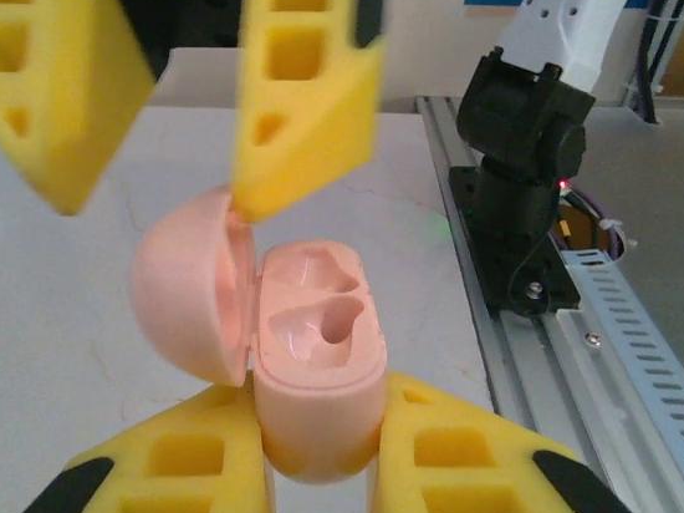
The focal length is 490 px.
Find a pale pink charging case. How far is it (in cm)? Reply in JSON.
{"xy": [315, 384], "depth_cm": 6.5}
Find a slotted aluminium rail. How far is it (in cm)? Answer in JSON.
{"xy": [613, 334], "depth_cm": 34.8}
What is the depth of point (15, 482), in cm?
26.3
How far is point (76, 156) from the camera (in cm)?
10.0
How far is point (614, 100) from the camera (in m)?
0.67
